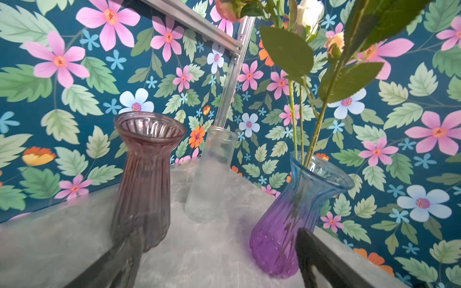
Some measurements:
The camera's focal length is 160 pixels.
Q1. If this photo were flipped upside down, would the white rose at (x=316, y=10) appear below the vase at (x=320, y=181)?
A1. Yes

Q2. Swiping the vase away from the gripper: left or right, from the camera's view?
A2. Right

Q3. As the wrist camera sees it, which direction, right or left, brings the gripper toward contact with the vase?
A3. Right

